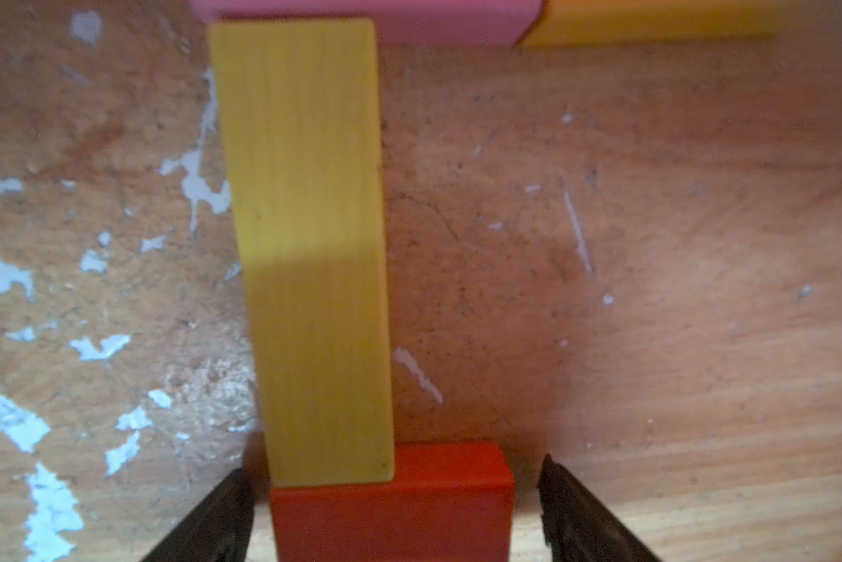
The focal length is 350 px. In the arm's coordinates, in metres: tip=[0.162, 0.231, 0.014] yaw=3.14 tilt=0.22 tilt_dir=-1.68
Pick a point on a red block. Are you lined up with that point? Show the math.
Red block: pixel (389, 517)
Going straight down, the gripper lands at: (400, 488)
Error right in the picture ≈ -0.003 m
Error up in the picture ≈ 0.001 m
Picture right, in the arm's axes = (cos(yaw), sin(yaw)) = (cos(3.14), sin(3.14)) = (-1.000, 0.002)
Picture up, in the arm's axes = (-sin(yaw), cos(yaw)) = (-0.002, -1.000)
Move = error right · picture right + error up · picture up = -0.003 · (-1.000, 0.002) + 0.001 · (-0.002, -1.000) = (0.003, -0.001) m
Target = tip + move = (0.162, 0.231) + (0.003, -0.001) = (0.165, 0.230) m
Distance to move = √(0.003² + (-0.001)²) = 0.003 m
Lined up (within 0.02 m)? 0.003 < 0.02, so yes
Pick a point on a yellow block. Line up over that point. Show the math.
Yellow block: pixel (308, 252)
Going straight down, the gripper lands at: (400, 488)
Error right in the picture ≈ -0.019 m
Error up in the picture ≈ 0.062 m
Picture right, in the arm's axes = (cos(yaw), sin(yaw)) = (cos(3.14), sin(3.14)) = (-1.000, 0.002)
Picture up, in the arm's axes = (-sin(yaw), cos(yaw)) = (-0.002, -1.000)
Move = error right · picture right + error up · picture up = -0.019 · (-1.000, 0.002) + 0.062 · (-0.002, -1.000) = (0.019, -0.062) m
Target = tip + move = (0.162, 0.231) + (0.019, -0.062) = (0.181, 0.169) m
Distance to move = √(0.019² + (-0.062)²) = 0.065 m
Lined up already (within 0.02 m)? 0.065 ≥ 0.02, so no
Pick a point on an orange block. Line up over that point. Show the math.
Orange block: pixel (652, 10)
Going straight down, the gripper lands at: (400, 488)
Error right in the picture ≈ 0.046 m
Error up in the picture ≈ 0.103 m
Picture right, in the arm's axes = (cos(yaw), sin(yaw)) = (cos(3.14), sin(3.14)) = (-1.000, 0.002)
Picture up, in the arm's axes = (-sin(yaw), cos(yaw)) = (-0.002, -1.000)
Move = error right · picture right + error up · picture up = 0.046 · (-1.000, 0.002) + 0.103 · (-0.002, -1.000) = (-0.046, -0.103) m
Target = tip + move = (0.162, 0.231) + (-0.046, -0.103) = (0.116, 0.128) m
Distance to move = √((-0.046)² + (-0.103)²) = 0.113 m
Lined up already (within 0.02 m)? 0.113 ≥ 0.02, so no
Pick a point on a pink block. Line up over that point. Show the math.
Pink block: pixel (368, 4)
Going straight down, the gripper lands at: (400, 488)
Error right in the picture ≈ -0.006 m
Error up in the picture ≈ 0.102 m
Picture right, in the arm's axes = (cos(yaw), sin(yaw)) = (cos(3.14), sin(3.14)) = (-1.000, 0.002)
Picture up, in the arm's axes = (-sin(yaw), cos(yaw)) = (-0.002, -1.000)
Move = error right · picture right + error up · picture up = -0.006 · (-1.000, 0.002) + 0.102 · (-0.002, -1.000) = (0.006, -0.102) m
Target = tip + move = (0.162, 0.231) + (0.006, -0.102) = (0.168, 0.129) m
Distance to move = √(0.006² + (-0.102)²) = 0.102 m
Lined up already (within 0.02 m)? 0.102 ≥ 0.02, so no
